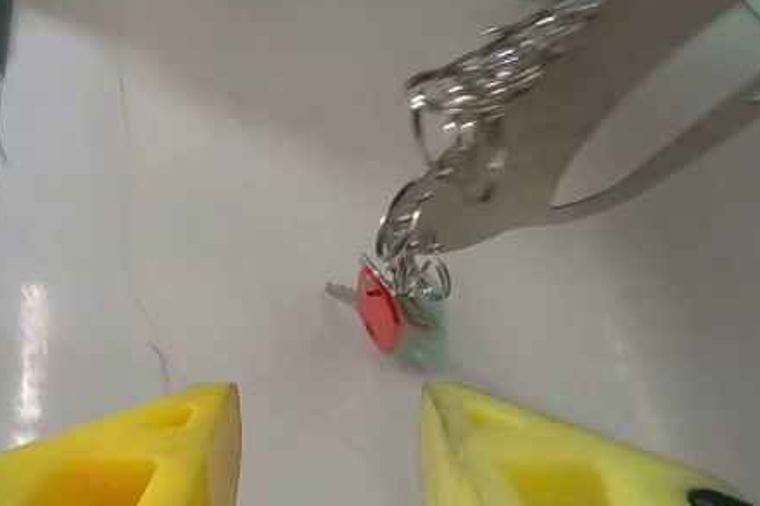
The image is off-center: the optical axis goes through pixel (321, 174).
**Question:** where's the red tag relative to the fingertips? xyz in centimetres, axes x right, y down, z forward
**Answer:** (1.9, 1.3, 14.7)

